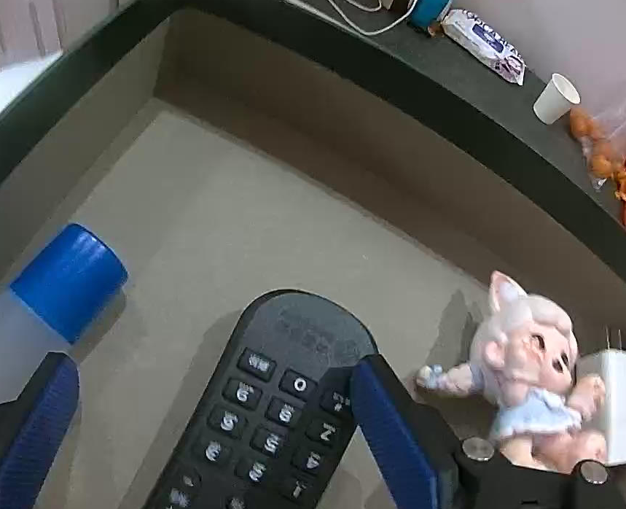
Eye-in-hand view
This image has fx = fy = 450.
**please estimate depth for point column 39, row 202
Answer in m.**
About 0.118 m.

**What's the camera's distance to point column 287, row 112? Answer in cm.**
About 15.9 cm.

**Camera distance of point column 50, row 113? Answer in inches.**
About 4.1 in.

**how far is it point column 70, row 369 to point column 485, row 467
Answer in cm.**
About 9.9 cm.

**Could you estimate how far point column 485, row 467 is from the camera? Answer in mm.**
About 75 mm.

